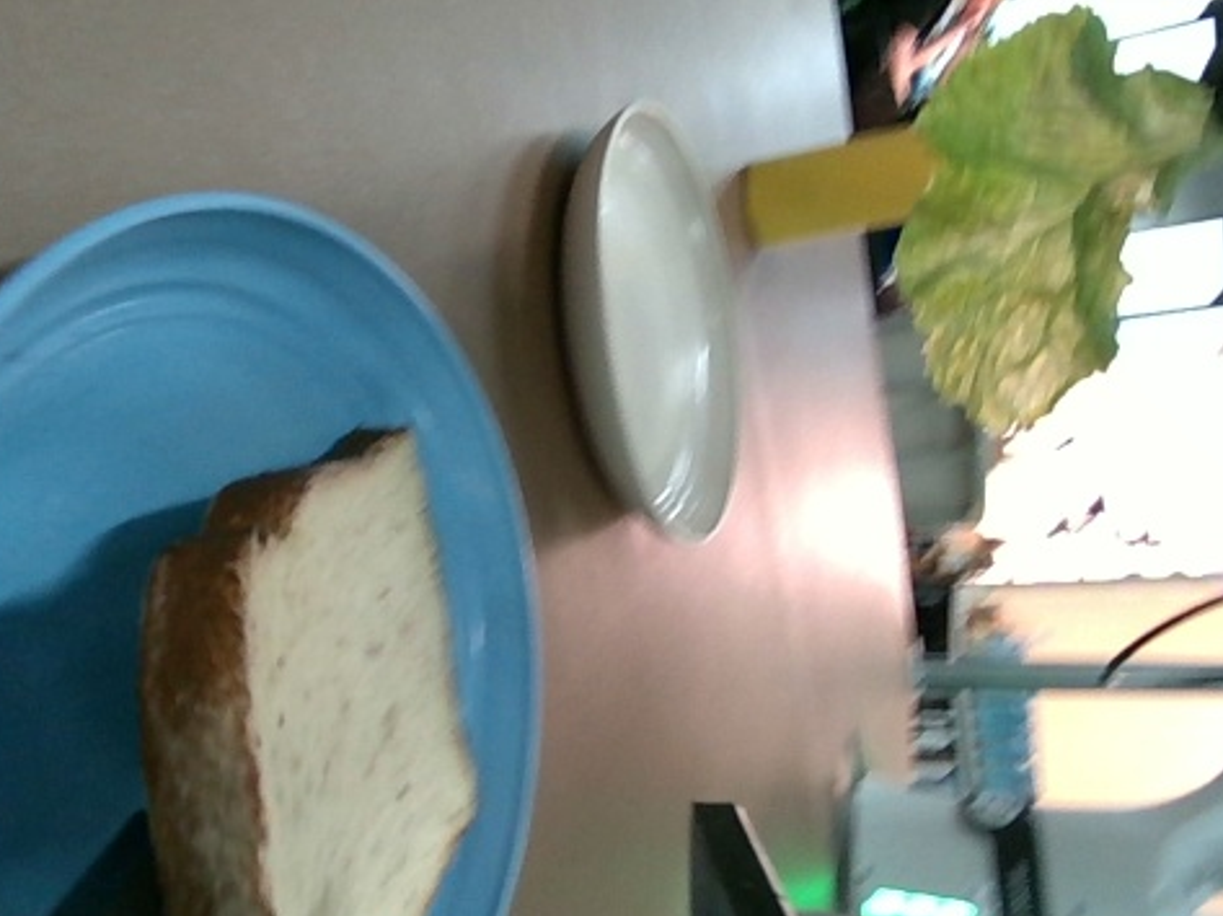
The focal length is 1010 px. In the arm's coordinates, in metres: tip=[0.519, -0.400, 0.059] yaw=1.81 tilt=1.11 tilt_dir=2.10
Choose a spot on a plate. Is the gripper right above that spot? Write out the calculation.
Plate: pixel (197, 340)
Going straight down, the gripper lands at: (391, 835)
Offset right in the image ≈ 0.000 m
Offset up in the image ≈ 0.095 m
Image right, in the arm's axes = (cos(yaw), sin(yaw)) = (cos(1.81), sin(1.81)) = (-0.237, 0.972)
Image up, in the arm's axes = (-sin(yaw), cos(yaw)) = (-0.972, -0.237)
Move = offset right * image right + offset up * image up = 0.000 * (-0.237, 0.972) + 0.095 * (-0.972, -0.237) = (-0.092, -0.023) m
New position = tip + move = (0.519, -0.400) + (-0.092, -0.023) = (0.427, -0.423) m
Distance to move = sqrt((-0.092)^2 + (-0.023)^2) = 0.095 m
Lined up (within 0.02 m)? 0.095 >= 0.02, so no
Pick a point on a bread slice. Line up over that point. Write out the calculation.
Bread slice: pixel (306, 749)
Going straight down, the gripper lands at: (391, 835)
Offset right in the image ≈ -0.031 m
Offset up in the image ≈ 0.018 m
Image right, in the arm's axes = (cos(yaw), sin(yaw)) = (cos(1.81), sin(1.81)) = (-0.237, 0.972)
Image up, in the arm's axes = (-sin(yaw), cos(yaw)) = (-0.972, -0.237)
Move = offset right * image right + offset up * image up = -0.031 * (-0.237, 0.972) + 0.018 * (-0.972, -0.237) = (-0.010, -0.034) m
New position = tip + move = (0.519, -0.400) + (-0.010, -0.034) = (0.509, -0.434) m
Distance to move = sqrt((-0.010)^2 + (-0.034)^2) = 0.035 m
Lined up to begin with (within 0.02 m)? 0.035 >= 0.02, so no
